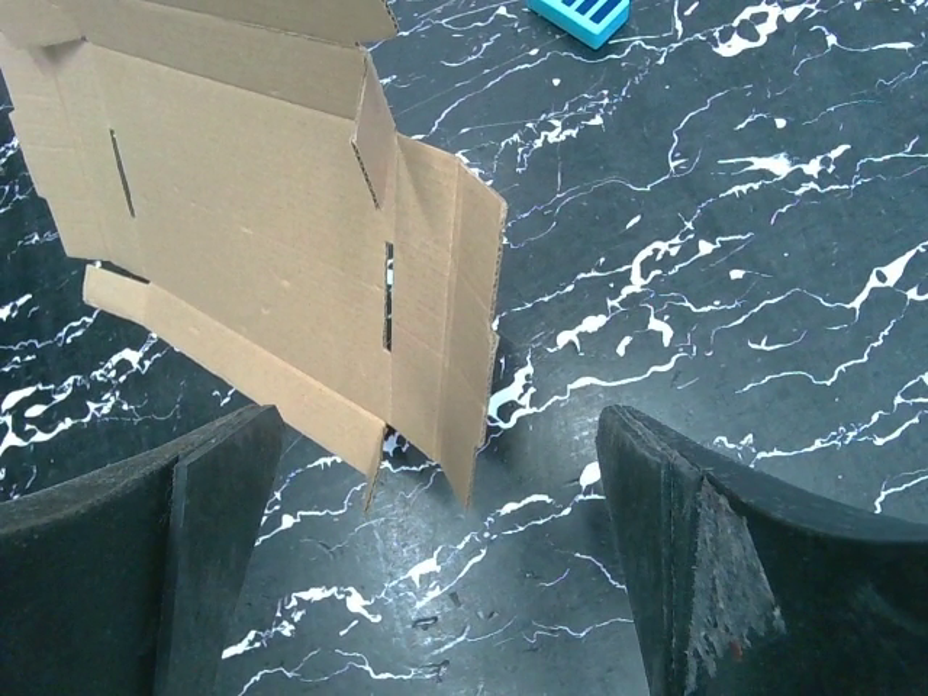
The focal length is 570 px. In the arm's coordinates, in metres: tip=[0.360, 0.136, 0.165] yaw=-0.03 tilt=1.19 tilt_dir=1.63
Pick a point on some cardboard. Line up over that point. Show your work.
Cardboard: pixel (213, 148)
Where the gripper would land: (473, 448)
Gap right in the picture ~ -0.111 m
Gap up in the picture ~ 0.132 m
Picture right, in the arm's axes = (cos(yaw), sin(yaw)) = (cos(-0.03), sin(-0.03)) = (1.000, -0.030)
Picture up, in the arm's axes = (-sin(yaw), cos(yaw)) = (0.030, 1.000)
Move = gap right * picture right + gap up * picture up = -0.111 * (1.000, -0.030) + 0.132 * (0.030, 1.000) = (-0.107, 0.135) m
Target = tip + move = (0.360, 0.136) + (-0.107, 0.135) = (0.253, 0.271) m
Length of the move = sqrt((-0.107)**2 + 0.135**2) = 0.172 m
Lined up already (within 0.02 m)? 0.172 >= 0.02, so no
